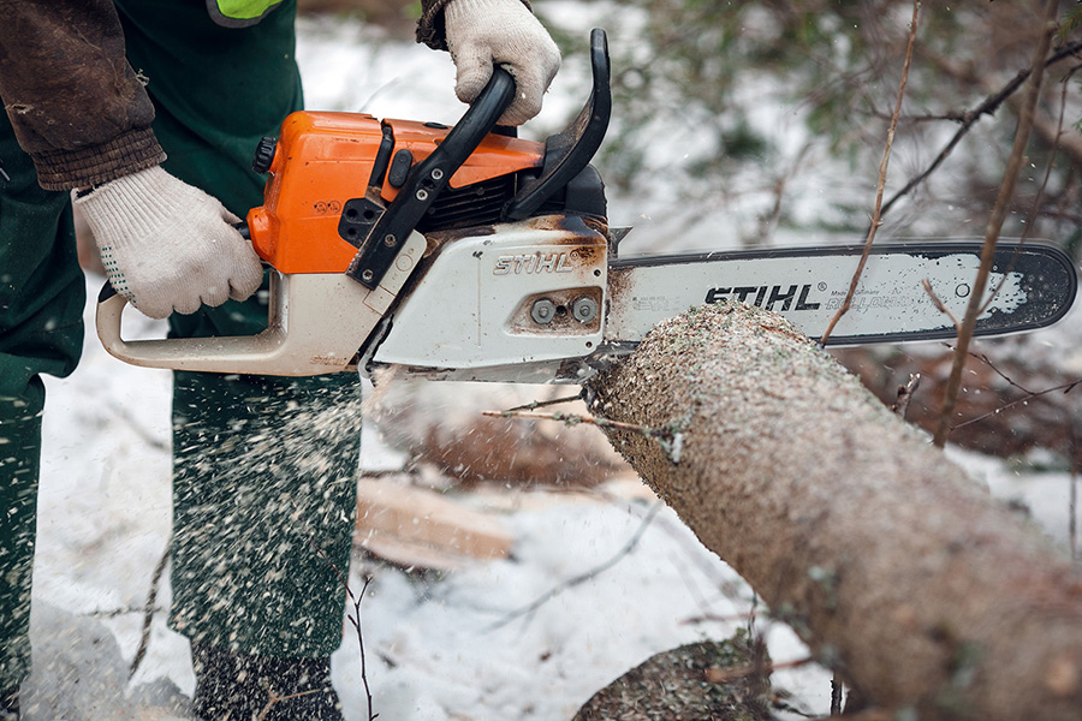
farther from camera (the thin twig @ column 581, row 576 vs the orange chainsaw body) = thin twig
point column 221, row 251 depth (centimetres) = 96.8
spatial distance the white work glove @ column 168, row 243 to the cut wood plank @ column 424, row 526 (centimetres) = 55.4
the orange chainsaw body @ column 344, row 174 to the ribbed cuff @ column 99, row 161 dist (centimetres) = 20.2
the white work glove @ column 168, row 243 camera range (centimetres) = 95.0
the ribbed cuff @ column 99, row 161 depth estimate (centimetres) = 93.5
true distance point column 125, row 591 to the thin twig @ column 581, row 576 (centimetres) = 50.9
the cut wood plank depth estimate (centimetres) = 138.3
